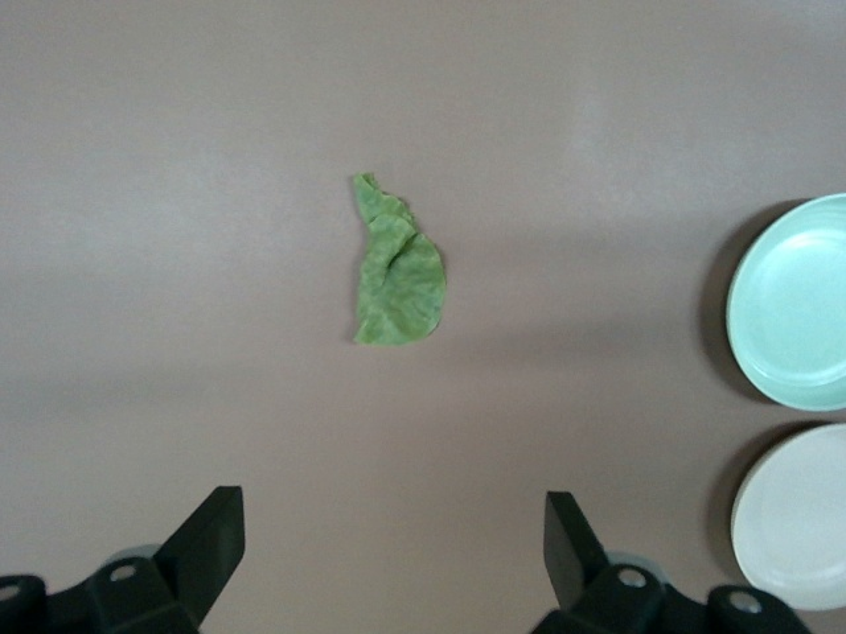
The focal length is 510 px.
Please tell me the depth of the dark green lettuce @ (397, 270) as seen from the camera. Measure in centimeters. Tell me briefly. The dark green lettuce @ (397, 270) sits 44.0 centimeters from the camera.
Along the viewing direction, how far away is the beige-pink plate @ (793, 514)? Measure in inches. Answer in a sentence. The distance from the camera to the beige-pink plate @ (793, 514) is 20.2 inches.
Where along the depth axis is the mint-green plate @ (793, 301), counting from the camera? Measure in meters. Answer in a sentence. The distance from the camera to the mint-green plate @ (793, 301) is 0.472 meters.
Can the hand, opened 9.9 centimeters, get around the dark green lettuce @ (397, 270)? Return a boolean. True
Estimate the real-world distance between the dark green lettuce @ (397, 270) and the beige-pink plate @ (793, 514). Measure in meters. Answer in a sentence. The dark green lettuce @ (397, 270) and the beige-pink plate @ (793, 514) are 0.469 meters apart.
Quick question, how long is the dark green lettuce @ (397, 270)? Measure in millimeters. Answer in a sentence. The span of the dark green lettuce @ (397, 270) along its longest direction is 125 millimeters.
